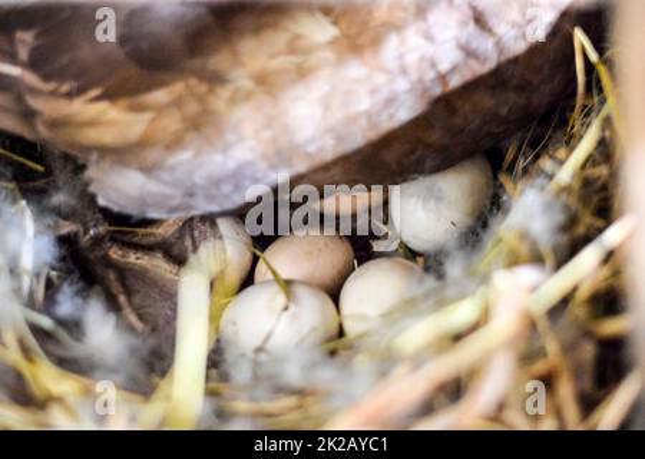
- From where this photo was taken, how far away is the white egg @ (278, 319), in centimeters?
- Approximately 57.8 cm.
- Camera-to-surface at (78, 380) range, in centimeters?
- Approximately 56.5 cm.
- Q: distance between the white egg @ (278, 319) and the surface at (108, 197), in centimeters?
- Approximately 9.8 cm.
- Estimate how far from the lens the surface at (221, 15) is. (in centimeters)
- Approximately 56.3 cm.
- Find the depth of the surface at (553, 114). (in centimeters)
- Approximately 62.1 cm.
- Report the point-to-point distance between the surface at (553, 114) and the surface at (78, 380). (in centimeters)
- Approximately 26.4 cm.
